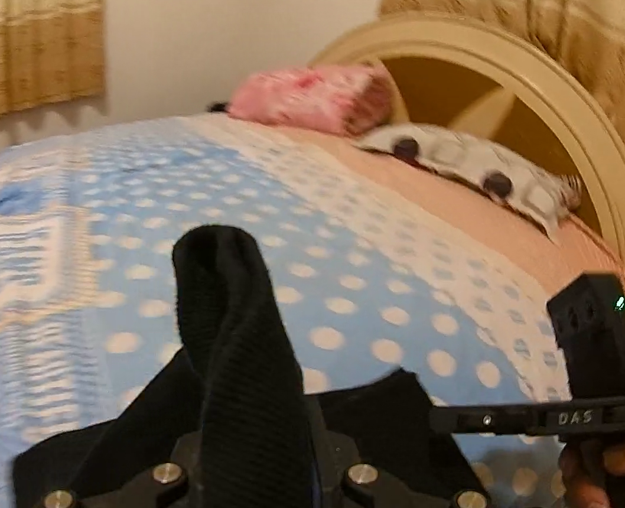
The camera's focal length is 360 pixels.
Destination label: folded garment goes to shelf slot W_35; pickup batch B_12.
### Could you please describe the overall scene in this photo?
The photo shows a bedroom with a large bed and a curved headboard, with two pillow-like items lying near it and patterned curtains in the background. In the foreground, a black fabric item is held up by dark gripper parts, and a hand is partly visible at the right beside a black device.

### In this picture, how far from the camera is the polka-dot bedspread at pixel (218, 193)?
23.9 inches

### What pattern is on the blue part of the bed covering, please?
Pale polka dots

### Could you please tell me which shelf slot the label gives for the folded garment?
W_35

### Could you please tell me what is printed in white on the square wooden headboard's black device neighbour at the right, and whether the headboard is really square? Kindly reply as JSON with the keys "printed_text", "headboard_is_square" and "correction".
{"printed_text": "DAS", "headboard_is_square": false, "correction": "The headboard has a curved, arched top rather than a square shape."}

